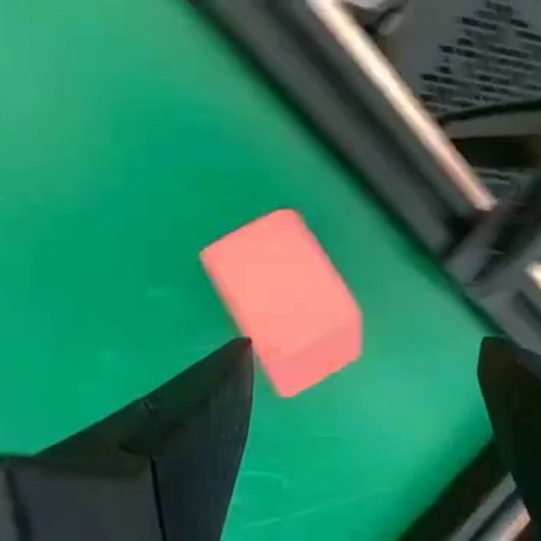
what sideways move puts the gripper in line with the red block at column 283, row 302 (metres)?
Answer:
0.021 metres left to line up with the red block at column 283, row 302.
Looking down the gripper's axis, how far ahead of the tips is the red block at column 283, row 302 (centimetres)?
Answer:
2.7 centimetres.
